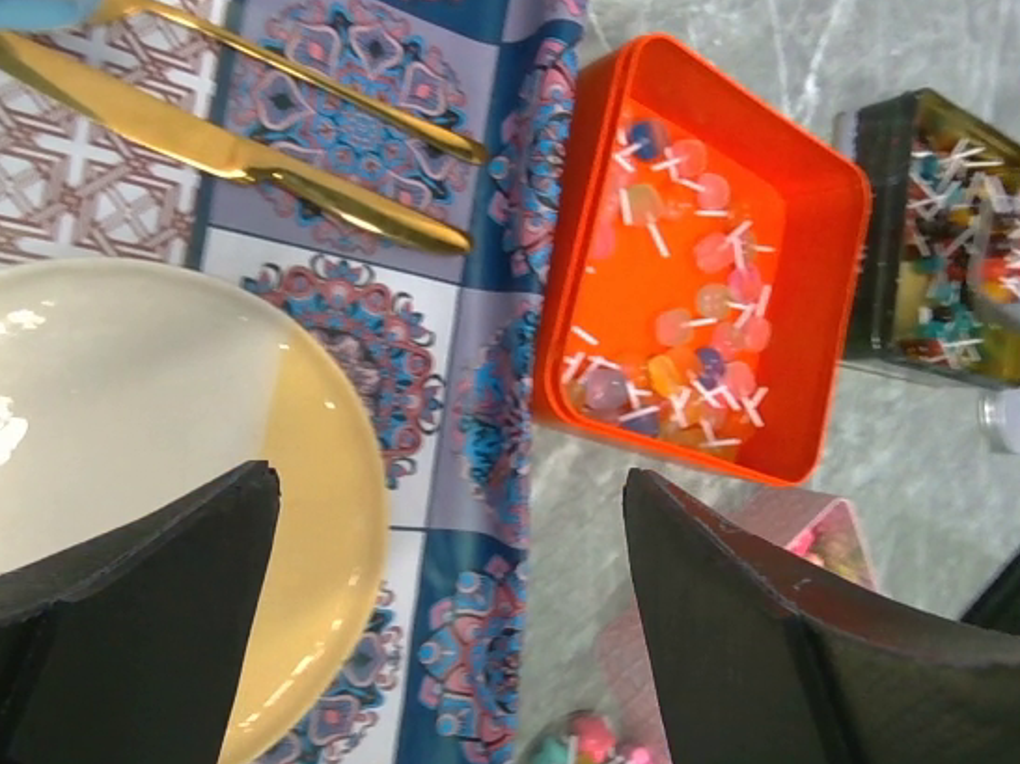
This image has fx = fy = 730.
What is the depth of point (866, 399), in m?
0.510
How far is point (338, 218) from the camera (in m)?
0.313
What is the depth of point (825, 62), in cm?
47.3
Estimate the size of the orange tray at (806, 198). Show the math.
Real span ≈ 18.6 cm
Opposite edges: (662, 456), (736, 85)
Span in the image = sqrt((736 - 662)^2 + (456 - 85)^2) = 378 px
